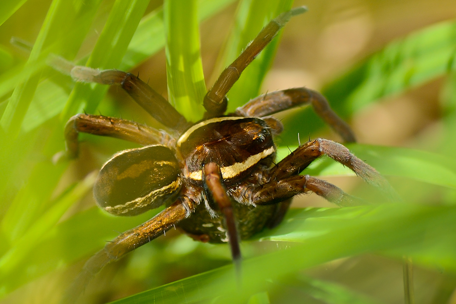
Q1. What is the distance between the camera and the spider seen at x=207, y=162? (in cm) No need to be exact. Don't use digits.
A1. Four centimetres.

